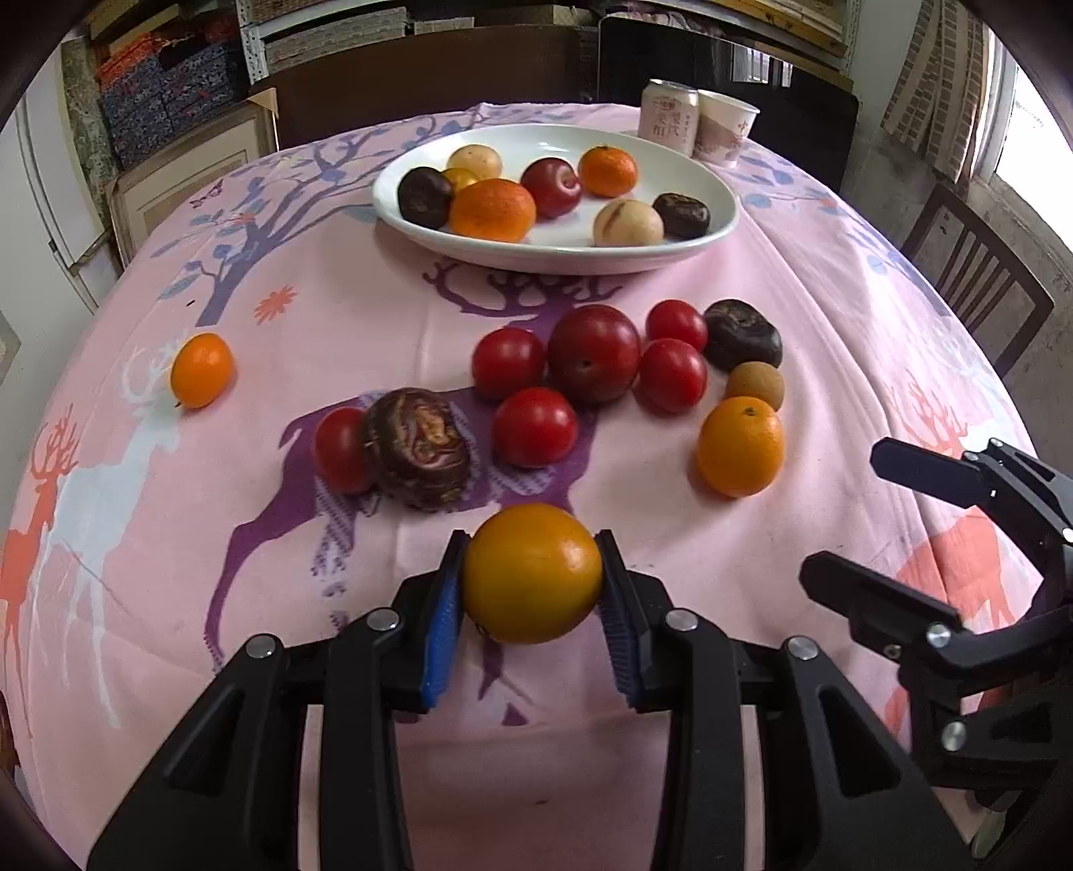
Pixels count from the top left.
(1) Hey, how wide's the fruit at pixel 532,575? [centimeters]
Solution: 3.6 cm
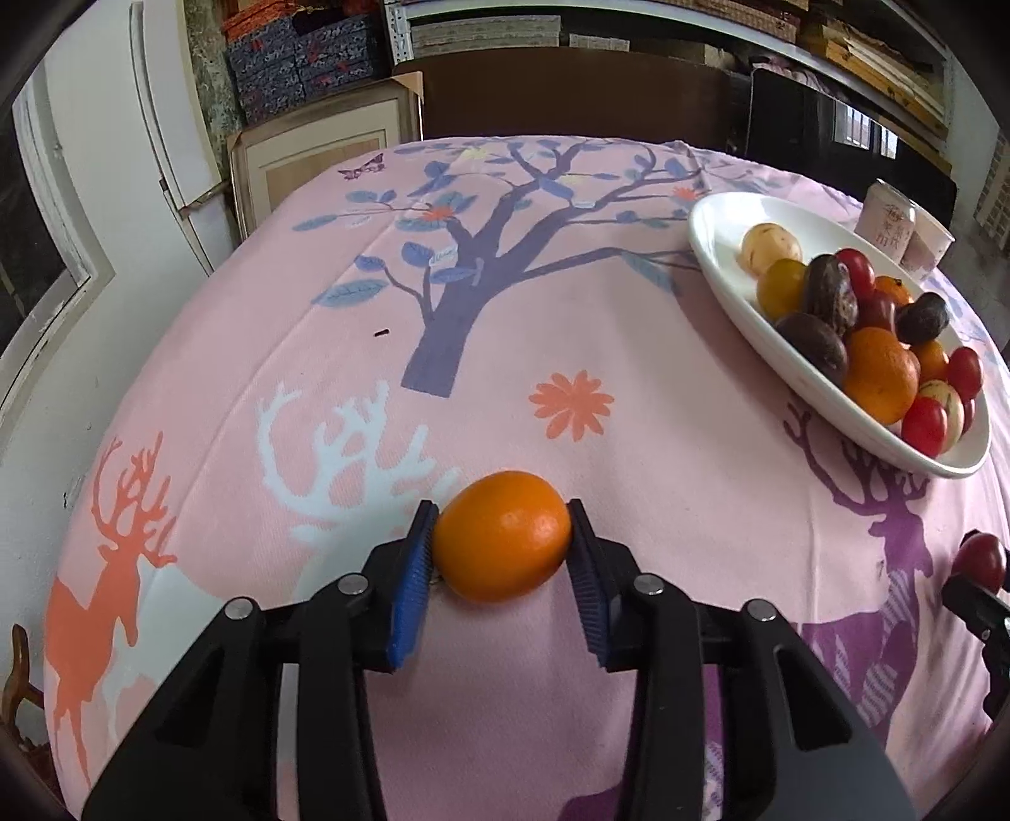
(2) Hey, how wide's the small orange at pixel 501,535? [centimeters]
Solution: 4.1 cm
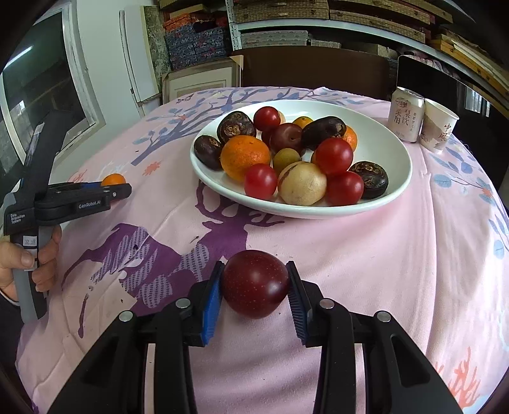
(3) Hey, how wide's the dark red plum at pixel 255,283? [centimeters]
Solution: 3.7 cm
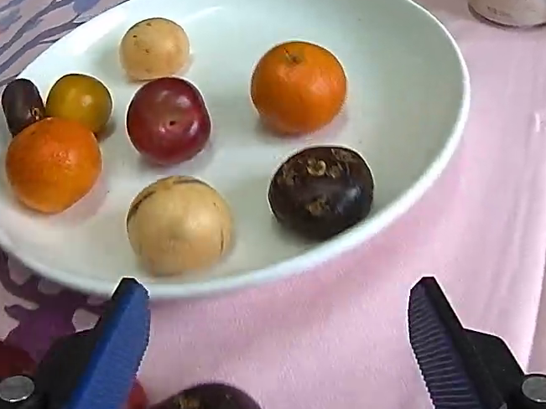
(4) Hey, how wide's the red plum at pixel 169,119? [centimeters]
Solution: 3.9 cm
